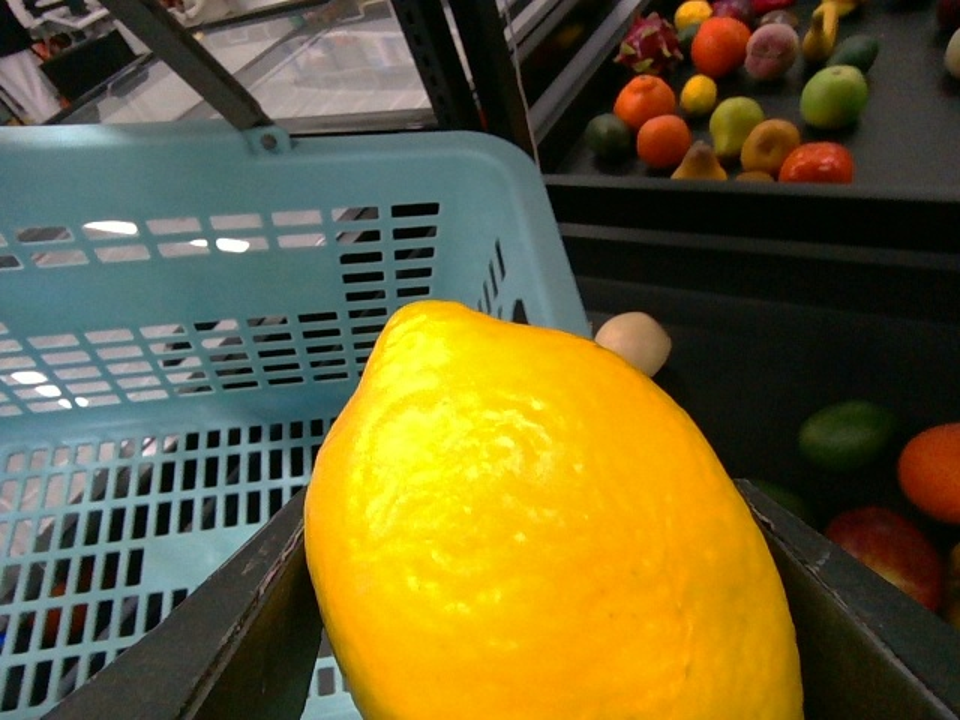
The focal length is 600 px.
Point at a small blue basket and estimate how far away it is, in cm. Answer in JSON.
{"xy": [204, 281], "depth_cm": 30.9}
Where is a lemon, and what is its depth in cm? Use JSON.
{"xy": [534, 546], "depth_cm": 6.4}
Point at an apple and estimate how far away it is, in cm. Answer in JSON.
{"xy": [878, 536], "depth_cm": 45.2}
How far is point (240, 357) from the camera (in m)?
0.361
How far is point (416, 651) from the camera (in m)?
0.062
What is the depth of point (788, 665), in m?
0.067
